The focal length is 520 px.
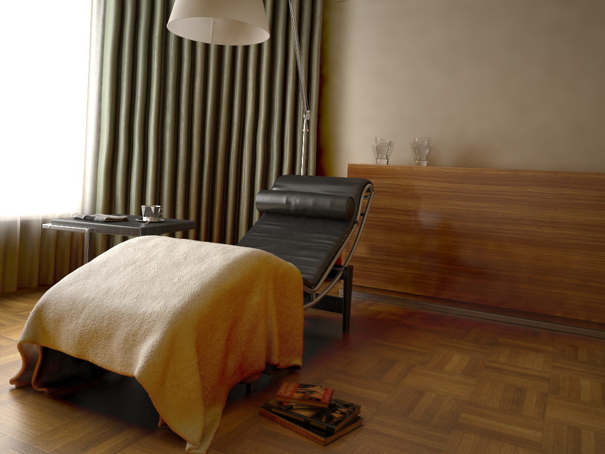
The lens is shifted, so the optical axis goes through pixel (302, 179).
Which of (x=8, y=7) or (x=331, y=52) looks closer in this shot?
(x=8, y=7)

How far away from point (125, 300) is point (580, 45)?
3.09 metres

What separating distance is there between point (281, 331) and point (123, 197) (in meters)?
1.88

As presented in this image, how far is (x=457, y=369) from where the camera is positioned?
2247 millimetres

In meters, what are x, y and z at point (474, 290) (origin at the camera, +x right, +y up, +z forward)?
(1.03, -0.67, 3.14)

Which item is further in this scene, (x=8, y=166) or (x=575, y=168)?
(x=575, y=168)

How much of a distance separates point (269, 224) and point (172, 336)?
141 cm

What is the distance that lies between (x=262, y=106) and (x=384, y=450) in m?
2.67

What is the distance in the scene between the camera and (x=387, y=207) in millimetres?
3398

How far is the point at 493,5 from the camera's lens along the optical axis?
354 cm

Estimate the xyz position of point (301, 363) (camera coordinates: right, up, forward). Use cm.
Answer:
(0, -75, 212)

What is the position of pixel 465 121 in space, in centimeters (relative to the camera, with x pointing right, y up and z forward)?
(113, 40, 361)

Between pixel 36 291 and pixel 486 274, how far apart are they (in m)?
2.73

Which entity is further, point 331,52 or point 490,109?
point 331,52

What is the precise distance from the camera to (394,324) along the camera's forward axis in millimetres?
2899

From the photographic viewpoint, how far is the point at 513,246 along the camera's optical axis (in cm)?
304

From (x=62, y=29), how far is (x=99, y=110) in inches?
22.0

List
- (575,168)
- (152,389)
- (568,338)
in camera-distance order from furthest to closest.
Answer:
1. (575,168)
2. (568,338)
3. (152,389)

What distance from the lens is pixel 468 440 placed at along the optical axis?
1627 millimetres

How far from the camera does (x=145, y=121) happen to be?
3570 mm

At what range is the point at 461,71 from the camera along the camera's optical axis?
3.63 metres

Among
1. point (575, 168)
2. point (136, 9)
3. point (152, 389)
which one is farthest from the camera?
point (136, 9)

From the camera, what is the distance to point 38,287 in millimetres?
3316
